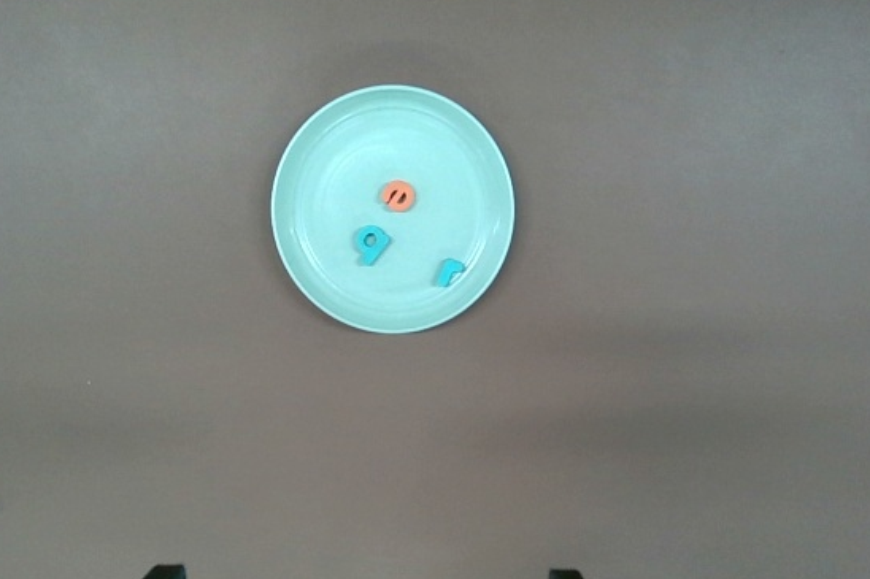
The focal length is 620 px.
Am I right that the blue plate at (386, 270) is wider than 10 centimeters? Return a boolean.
true
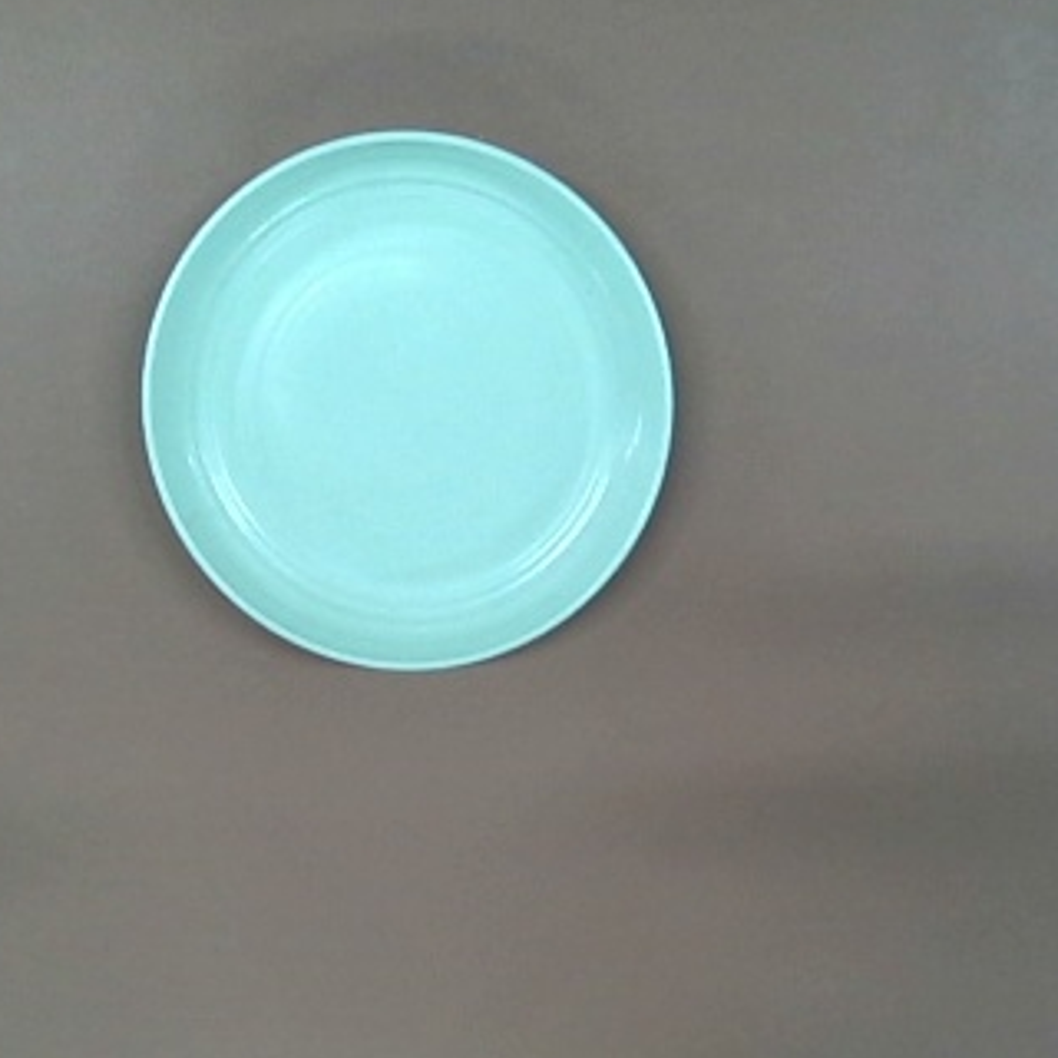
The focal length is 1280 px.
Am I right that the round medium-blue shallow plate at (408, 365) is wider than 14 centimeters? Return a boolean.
true
